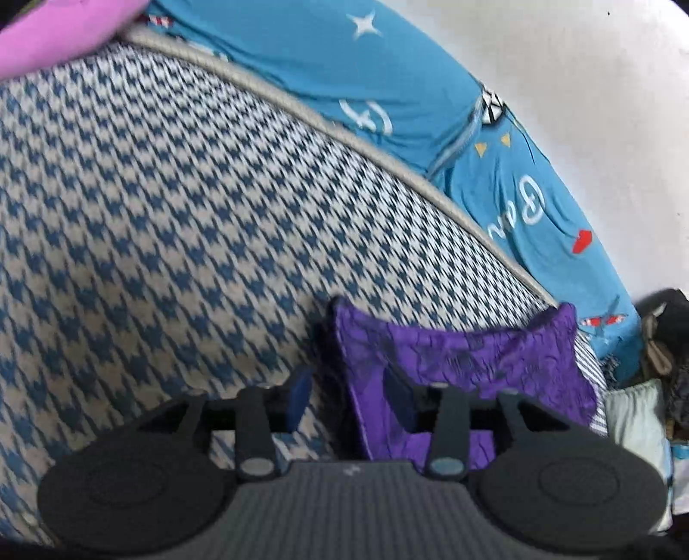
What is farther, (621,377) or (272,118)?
(621,377)

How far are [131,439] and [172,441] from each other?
12 millimetres

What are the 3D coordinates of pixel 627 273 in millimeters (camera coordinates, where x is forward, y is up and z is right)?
(655, 66, 772)

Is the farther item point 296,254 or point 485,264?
point 485,264

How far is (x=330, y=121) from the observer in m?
0.368

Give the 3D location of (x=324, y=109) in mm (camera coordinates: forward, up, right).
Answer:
(359, 239, -38)

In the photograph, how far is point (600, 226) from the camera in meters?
0.565

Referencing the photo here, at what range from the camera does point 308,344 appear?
225mm

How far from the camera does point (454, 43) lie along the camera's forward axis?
1.176 feet

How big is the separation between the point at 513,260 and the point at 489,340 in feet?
0.855

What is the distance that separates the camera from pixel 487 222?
0.483m

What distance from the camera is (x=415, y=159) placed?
412 mm

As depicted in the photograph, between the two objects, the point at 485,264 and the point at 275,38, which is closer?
the point at 275,38

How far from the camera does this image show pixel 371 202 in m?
0.339

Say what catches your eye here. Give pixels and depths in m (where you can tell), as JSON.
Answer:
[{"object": "purple garment", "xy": [465, 366], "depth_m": 0.293}, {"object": "houndstooth bed cover", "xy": [172, 224], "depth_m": 0.195}, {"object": "white wall", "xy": [581, 64]}, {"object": "blue patterned sheet", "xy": [430, 99], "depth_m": 0.358}]

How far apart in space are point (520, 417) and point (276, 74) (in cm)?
42.1

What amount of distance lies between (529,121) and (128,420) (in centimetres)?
64.0

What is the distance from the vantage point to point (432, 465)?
61 mm
